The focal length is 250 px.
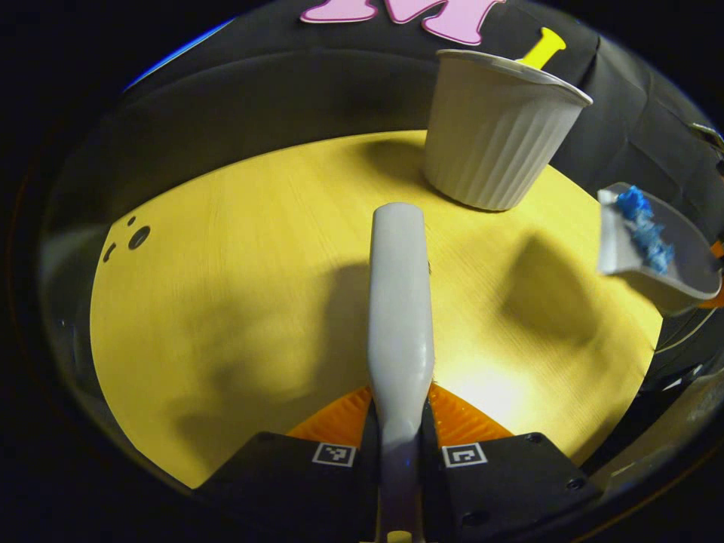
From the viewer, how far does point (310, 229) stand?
0.260m

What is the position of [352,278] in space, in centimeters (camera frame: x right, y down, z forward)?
(-0.9, 0.8, 22.7)

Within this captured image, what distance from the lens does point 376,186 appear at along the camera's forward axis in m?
0.306

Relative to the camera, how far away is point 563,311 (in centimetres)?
20.5

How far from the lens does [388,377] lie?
98 mm

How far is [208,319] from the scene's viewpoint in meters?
0.197

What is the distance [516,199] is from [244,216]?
1.171ft

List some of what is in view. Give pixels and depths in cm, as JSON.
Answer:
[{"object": "broom", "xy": [399, 302], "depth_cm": 11.5}]

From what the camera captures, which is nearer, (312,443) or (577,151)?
(312,443)

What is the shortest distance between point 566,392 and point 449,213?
0.285 metres

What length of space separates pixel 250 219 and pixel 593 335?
459 millimetres

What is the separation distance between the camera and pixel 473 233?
26.7 cm

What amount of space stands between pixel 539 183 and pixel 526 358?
402 millimetres

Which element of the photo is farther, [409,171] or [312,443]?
[409,171]

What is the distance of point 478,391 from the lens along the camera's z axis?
0.546 ft

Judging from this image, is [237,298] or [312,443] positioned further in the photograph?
[237,298]

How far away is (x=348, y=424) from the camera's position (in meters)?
0.089

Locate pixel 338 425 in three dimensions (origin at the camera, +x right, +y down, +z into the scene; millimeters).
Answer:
(-14, 78, 87)
